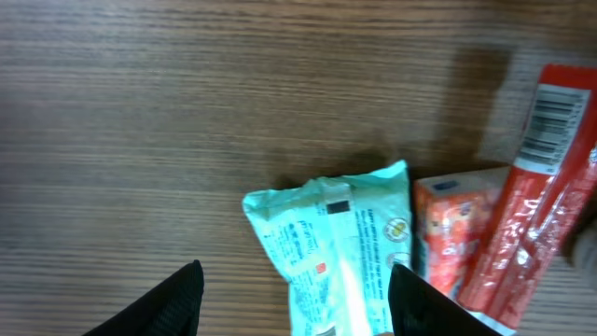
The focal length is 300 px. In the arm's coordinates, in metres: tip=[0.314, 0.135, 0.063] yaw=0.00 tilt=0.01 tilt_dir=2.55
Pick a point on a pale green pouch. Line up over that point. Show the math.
Pale green pouch: at (332, 224)
Spot straight below the gripper: (297, 199)
Error right in the picture ≈ 0.017 m
Error up in the picture ≈ -0.012 m
Picture right, in the arm's axes = (cos(yaw), sin(yaw)) = (cos(0.00), sin(0.00)) = (1.000, 0.000)
Picture up, in the arm's axes = (-sin(yaw), cos(yaw)) = (0.000, 1.000)
Move = error right × picture right + error up × picture up = 0.017 × (1.000, 0.000) + (-0.012) × (0.000, 1.000) = (0.017, -0.012) m
New position = tip + move = (0.314, 0.135) + (0.017, -0.012) = (0.331, 0.123) m
Distance to move = √(0.017² + (-0.012)²) = 0.021 m
Already lined up (within 0.02 m)? 0.021 ≥ 0.02, so no
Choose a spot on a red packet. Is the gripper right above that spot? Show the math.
Red packet: at (552, 177)
Spot straight below the gripper: (297, 199)
Error right in the picture ≈ 0.095 m
Error up in the picture ≈ 0.022 m
Picture right, in the arm's axes = (cos(yaw), sin(yaw)) = (cos(0.00), sin(0.00)) = (1.000, 0.000)
Picture up, in the arm's axes = (-sin(yaw), cos(yaw)) = (0.000, 1.000)
Move = error right × picture right + error up × picture up = 0.095 × (1.000, 0.000) + 0.022 × (0.000, 1.000) = (0.095, 0.022) m
New position = tip + move = (0.314, 0.135) + (0.095, 0.022) = (0.409, 0.157) m
Distance to move = √(0.095² + 0.022²) = 0.098 m
Lined up (within 0.02 m)? 0.098 ≥ 0.02, so no
